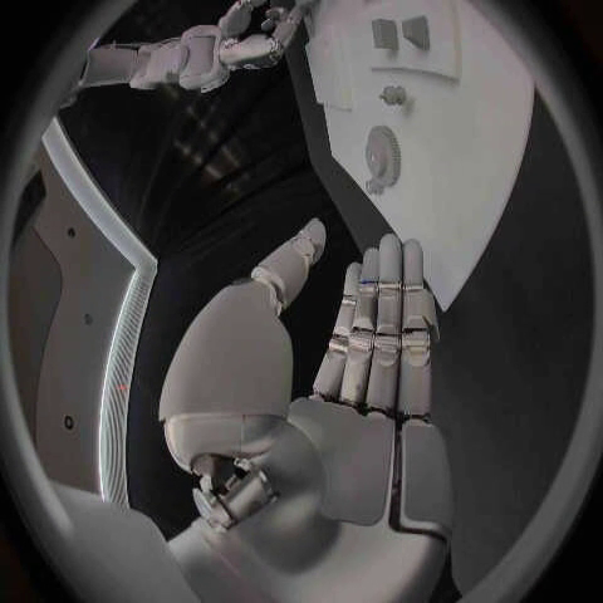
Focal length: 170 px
distance from camera to pixel 250,185: 47.7 inches.
d(pixel 441,187, pixel 322,323): 23.3 inches.
pixel 322,323/pixel 441,187 farther from lens: Pixel 322,323.
pixel 233,224 depth estimate: 44.7 inches.
depth reading for pixel 372,189: 7.5 inches.
pixel 248,245 depth estimate: 39.4 inches.
pixel 202,231 depth from viewpoint: 47.8 inches.
